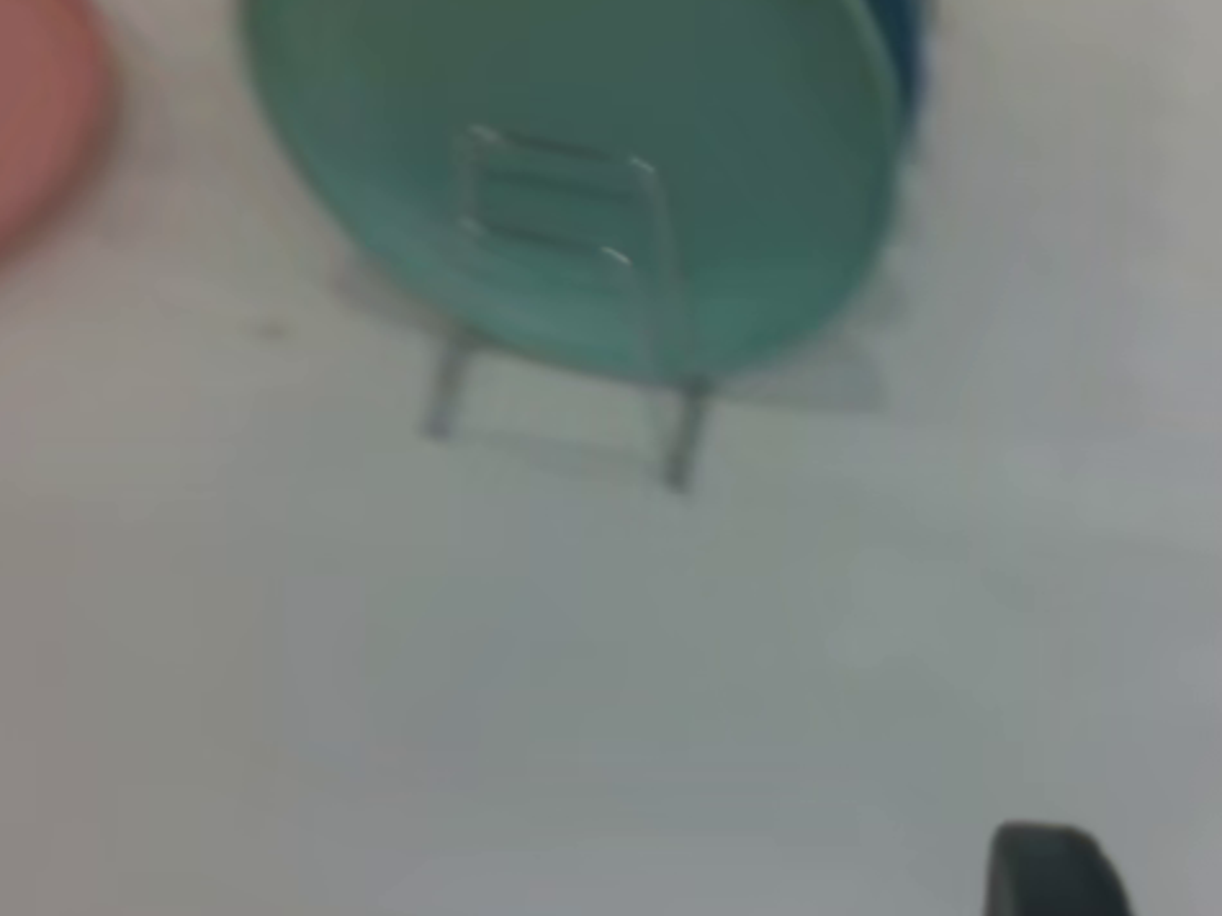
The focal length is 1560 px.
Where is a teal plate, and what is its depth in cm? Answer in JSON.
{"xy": [708, 47], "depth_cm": 43.6}
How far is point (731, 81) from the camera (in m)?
0.443
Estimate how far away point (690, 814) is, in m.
0.455
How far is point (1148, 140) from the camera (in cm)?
59.9
